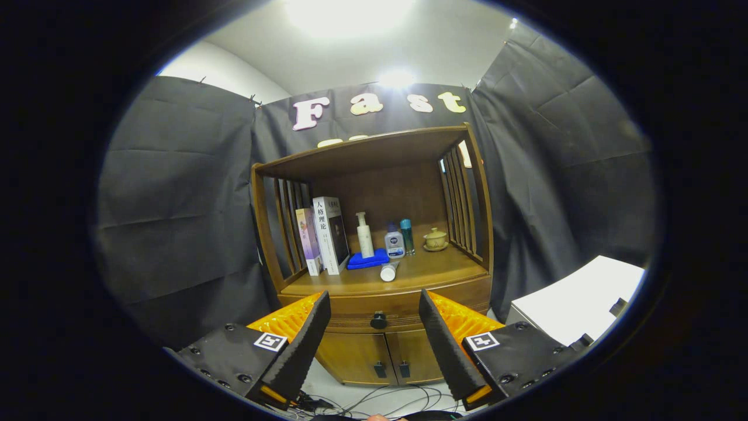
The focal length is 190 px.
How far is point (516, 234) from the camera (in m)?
0.913
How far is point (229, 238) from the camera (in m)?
0.781
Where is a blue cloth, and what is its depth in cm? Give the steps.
Pixel: (357, 264)
Edge pixels: (348, 263), (387, 255)
Span in pixels = √((387 - 348)² + (263 - 255)²) = 40 px
True span ≈ 12.9 cm
Depth = focal length × true span / span in pixels = 190 × 12.9 / 40 = 61.3 cm
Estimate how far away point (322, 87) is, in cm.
114.7
